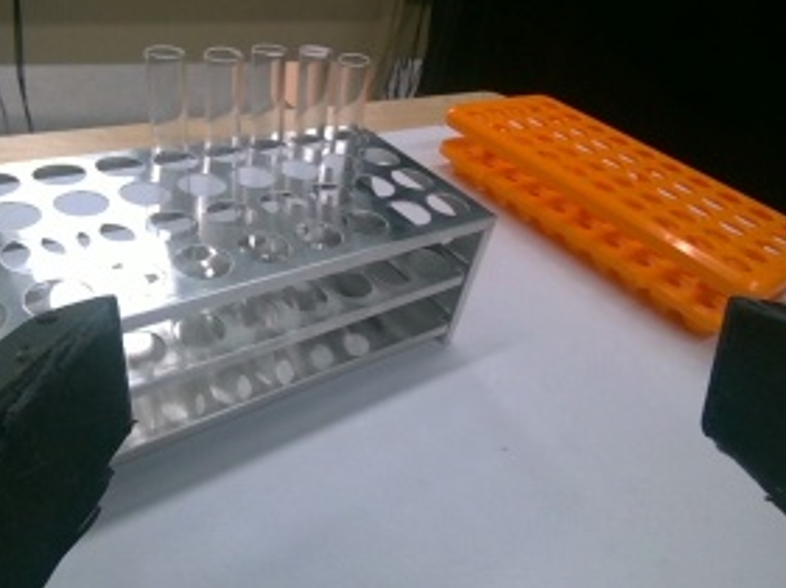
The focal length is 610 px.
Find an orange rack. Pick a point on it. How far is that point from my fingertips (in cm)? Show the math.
Where the fingertips would meet: pixel (406, 318), depth: about 11.2 cm
Orange rack: pixel (695, 245), depth: about 34.5 cm
Forward = object depth - fingertip depth = 34.5 - 11.2 = 23.3 cm
Right of the fingertips: about 18.6 cm
Down from the fingertips: about -3.8 cm
Total distance = sqrt(forward^2 + right^2 + down^2) = sqrt(23.3^2 + 18.6^2 + (-3.8)^2) = 30.1 cm
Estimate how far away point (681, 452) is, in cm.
28.0
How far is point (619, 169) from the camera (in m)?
0.412
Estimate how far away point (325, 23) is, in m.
1.722
